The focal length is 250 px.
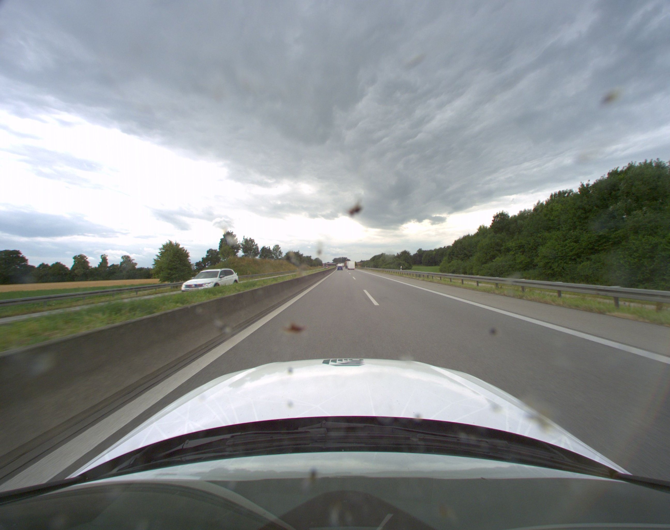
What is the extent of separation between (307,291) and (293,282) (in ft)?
3.53

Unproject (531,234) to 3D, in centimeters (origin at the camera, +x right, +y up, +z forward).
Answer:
(3459, 513, 4524)

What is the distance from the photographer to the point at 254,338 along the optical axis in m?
5.28

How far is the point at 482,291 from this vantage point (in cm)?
1346

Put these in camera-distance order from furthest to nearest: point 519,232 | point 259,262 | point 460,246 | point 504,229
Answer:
1. point 460,246
2. point 259,262
3. point 504,229
4. point 519,232

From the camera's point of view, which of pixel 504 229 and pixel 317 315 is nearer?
pixel 317 315

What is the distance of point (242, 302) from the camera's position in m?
7.26

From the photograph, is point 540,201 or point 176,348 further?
point 540,201

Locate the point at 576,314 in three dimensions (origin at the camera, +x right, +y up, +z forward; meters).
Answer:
(6.71, -1.43, 7.12)

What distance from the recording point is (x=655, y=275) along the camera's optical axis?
2496 centimetres

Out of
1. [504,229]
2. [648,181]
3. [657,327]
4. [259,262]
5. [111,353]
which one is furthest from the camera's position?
[259,262]

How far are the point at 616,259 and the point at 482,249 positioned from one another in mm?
24852

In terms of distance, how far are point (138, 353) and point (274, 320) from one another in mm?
3745

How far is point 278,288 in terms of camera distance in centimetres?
1108

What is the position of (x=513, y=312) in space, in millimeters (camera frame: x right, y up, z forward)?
(5319, -1470, 7683)

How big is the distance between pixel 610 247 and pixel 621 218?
17.6 ft

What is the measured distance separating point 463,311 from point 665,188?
133ft

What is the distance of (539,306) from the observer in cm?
862

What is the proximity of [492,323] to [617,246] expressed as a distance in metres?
39.4

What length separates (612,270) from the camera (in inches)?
1142

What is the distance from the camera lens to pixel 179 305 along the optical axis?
5.14 m

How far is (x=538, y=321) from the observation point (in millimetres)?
6431

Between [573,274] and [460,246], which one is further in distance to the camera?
[460,246]
